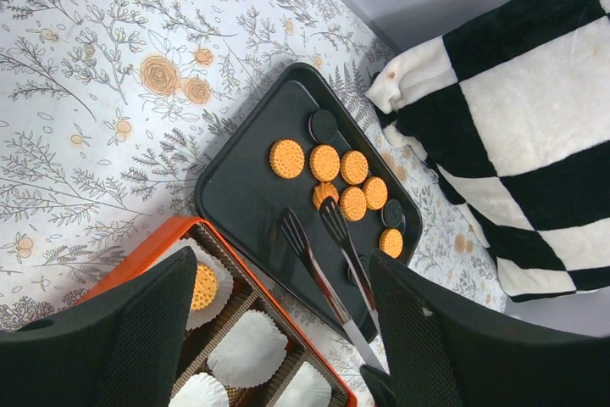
Right or left: which way to slide the gripper toward the black tray at pixel <249, 186>?

I'm going with left.

Along the approach vector, what's the offset from the TCP to the black tray at pixel <249, 186>?

About 210 mm along the axis.

